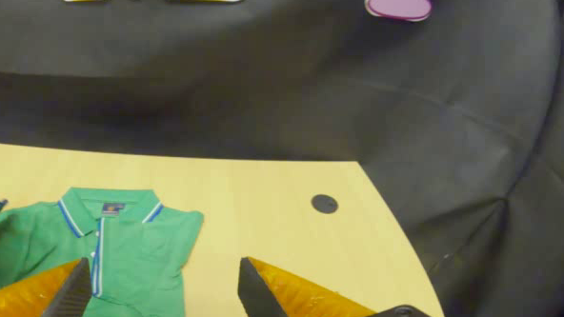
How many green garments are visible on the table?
One
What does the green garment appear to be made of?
It appears to be made of fabric.
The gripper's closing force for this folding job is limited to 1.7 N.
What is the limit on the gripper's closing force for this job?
The gripper's closing force is limited to 1.7 N.
What is the depth value of the point at x=231, y=29? [mm] Use a full sentence.
The scene depth at the point at x=231, y=29 is 473 mm.
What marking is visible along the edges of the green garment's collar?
The collar is edged with blue and white stripes.
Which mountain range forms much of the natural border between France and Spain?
The Pyrenees
How far is the point at x=186, y=121 from me, looking through this camera? [mm] Use a full sentence.
Seen from the camera, the point at x=186, y=121 lies at a depth of 589 mm.
How far from the camera would you say the shirt at x=127, y=247 is? [mm] Use a full sentence.
Seen from the camera, the shirt at x=127, y=247 lies at a depth of 368 mm.
Estimate how far the shirt at x=127, y=247 lies from the point at x=186, y=121 in the physical scene. [mm] Use a full sentence.
The real-world distance between the point at x=186, y=121 and the shirt at x=127, y=247 is approximately 321 mm.
